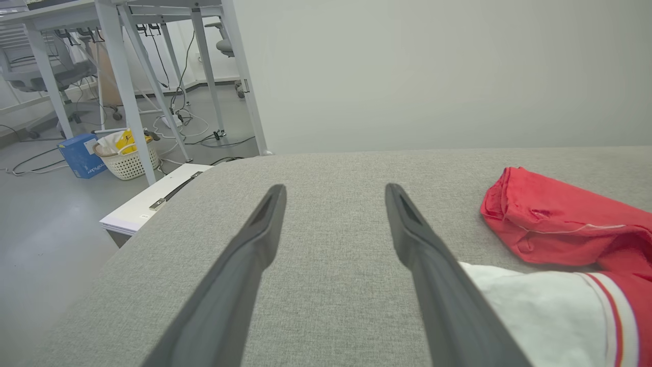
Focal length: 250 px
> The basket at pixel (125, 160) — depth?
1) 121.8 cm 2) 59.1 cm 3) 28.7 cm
1
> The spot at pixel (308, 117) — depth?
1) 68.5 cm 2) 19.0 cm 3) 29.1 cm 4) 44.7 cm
1
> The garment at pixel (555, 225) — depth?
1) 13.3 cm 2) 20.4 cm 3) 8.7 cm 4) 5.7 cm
2
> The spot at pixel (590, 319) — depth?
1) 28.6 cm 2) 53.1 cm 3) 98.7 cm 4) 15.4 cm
4
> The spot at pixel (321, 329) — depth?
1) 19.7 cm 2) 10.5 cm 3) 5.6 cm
1
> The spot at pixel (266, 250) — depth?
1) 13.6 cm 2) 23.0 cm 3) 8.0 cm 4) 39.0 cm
3
